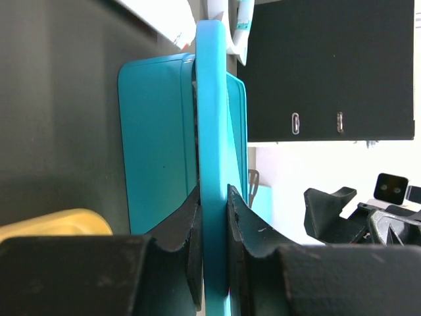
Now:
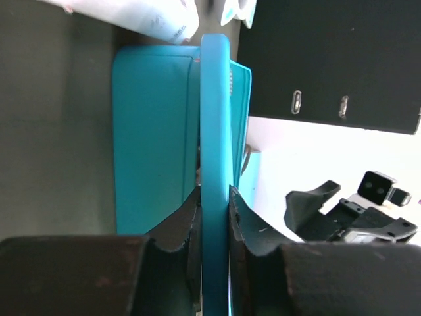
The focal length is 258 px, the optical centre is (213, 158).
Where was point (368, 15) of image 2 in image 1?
[344, 43]
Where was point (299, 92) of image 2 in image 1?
[296, 114]
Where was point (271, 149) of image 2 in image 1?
[281, 183]
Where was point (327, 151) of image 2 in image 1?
[337, 179]
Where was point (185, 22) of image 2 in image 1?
[183, 28]
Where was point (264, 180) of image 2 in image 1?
[278, 216]
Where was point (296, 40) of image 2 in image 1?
[286, 71]
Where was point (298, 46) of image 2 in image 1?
[289, 75]
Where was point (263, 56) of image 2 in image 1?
[259, 88]
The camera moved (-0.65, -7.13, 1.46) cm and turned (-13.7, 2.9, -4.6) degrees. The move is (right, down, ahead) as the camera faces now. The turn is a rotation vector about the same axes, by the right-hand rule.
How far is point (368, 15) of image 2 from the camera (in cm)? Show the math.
In image 1: (344, 43)
Lens distortion: small
Without the rotation = (344, 43) rotated by (13.7, -2.9, 4.6) degrees = (358, -24)
Shift in y = -24 − 15 = -39 px
Pixels from centre = -24 − 158 = -182 px
Depth = (focal length × move down − pixels from centre × move ahead) / shift = (258 × (-7.13) − (-182) × 1.46) / (-39) = (-1839.54 − (-265.72)) / (-39) = -1573.82 / (-39) = 40.4 cm
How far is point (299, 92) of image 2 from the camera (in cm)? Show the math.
In image 1: (296, 114)
Lens distortion: small
Without the rotation = (296, 114) rotated by (13.7, -2.9, 4.6) degrees = (293, 55)
Shift in y = 55 − 92 = -37 px
Pixels from centre = 55 − 158 = -103 px
Depth = (focal length × move down − pixels from centre × move ahead) / shift = (258 × (-7.13) − (-103) × 1.46) / (-37) = (-1839.54 − (-150.38)) / (-37) = -1689.16 / (-37) = 45.7 cm
